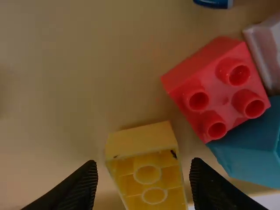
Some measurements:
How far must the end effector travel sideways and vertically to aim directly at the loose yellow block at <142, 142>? Left by 0.1 centimeters and up by 2.2 centimeters.
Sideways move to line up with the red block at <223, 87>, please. Right by 3.0 centimeters.
